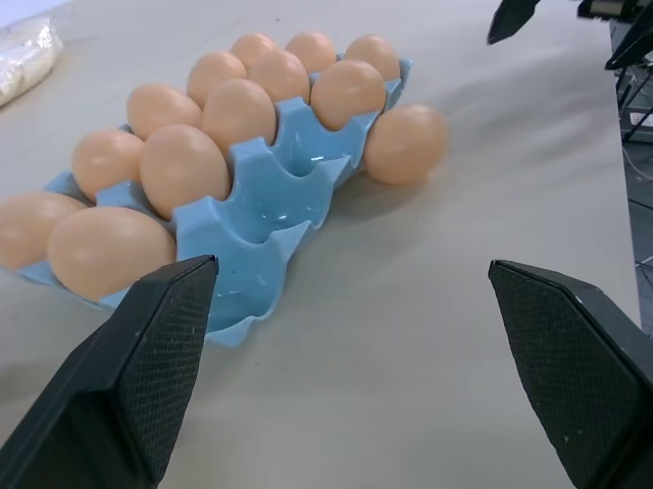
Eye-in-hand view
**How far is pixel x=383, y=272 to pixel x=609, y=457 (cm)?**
Approximately 12.5 centimetres.

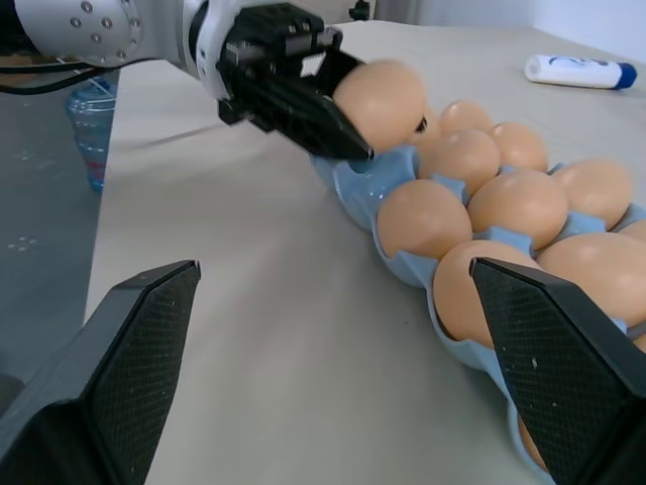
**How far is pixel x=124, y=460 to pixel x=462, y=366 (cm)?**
Approximately 13.9 centimetres.

